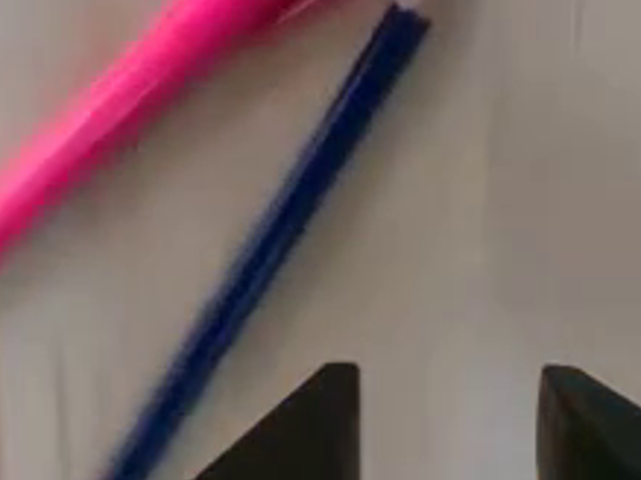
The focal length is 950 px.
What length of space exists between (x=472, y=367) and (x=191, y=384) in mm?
50

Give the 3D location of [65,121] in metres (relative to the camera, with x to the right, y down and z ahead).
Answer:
(-0.043, -0.020, 0.162)

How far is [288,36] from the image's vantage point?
158 millimetres

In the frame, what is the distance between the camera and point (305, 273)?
6.51 inches

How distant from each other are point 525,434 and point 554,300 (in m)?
0.025

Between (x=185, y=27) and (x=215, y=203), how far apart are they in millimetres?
30

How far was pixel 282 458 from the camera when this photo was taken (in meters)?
0.080

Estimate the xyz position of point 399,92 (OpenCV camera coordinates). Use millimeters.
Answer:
(13, -25, 158)

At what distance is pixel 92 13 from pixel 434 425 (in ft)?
0.302

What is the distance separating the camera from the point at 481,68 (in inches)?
6.12

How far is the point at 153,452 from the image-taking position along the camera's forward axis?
174 millimetres

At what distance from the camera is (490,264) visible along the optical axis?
0.162m

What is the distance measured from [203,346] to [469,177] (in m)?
0.055

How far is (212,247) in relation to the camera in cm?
16.6

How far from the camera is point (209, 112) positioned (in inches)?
6.36

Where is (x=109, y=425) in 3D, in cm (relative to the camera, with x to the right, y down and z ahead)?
(-3.8, 3.4, 17.4)

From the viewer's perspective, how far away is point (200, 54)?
0.157 meters

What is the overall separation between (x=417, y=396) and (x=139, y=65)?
0.074m
